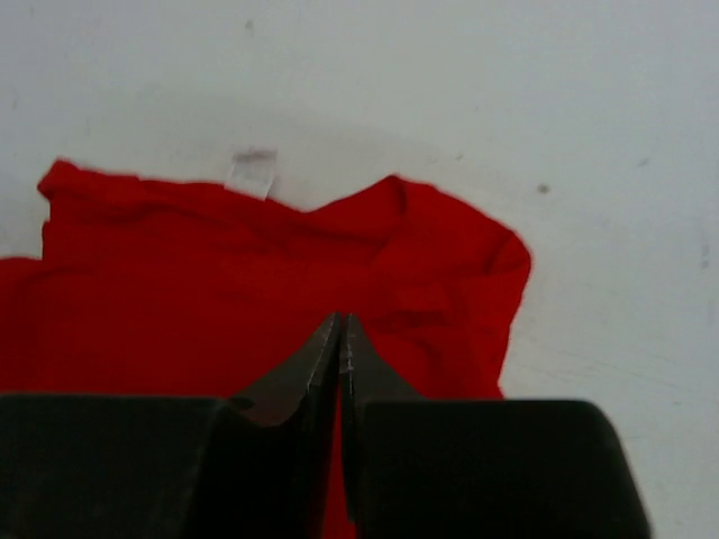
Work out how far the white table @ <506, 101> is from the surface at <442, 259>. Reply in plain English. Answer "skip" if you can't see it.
A string stretched from the white table @ <506, 101> to the surface at <442, 259> would measure 0.117m.

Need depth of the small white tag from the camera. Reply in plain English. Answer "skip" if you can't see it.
The camera sees the small white tag at a depth of 0.249m.

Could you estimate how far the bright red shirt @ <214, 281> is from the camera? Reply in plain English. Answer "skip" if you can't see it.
From the lens, the bright red shirt @ <214, 281> is about 0.223m away.

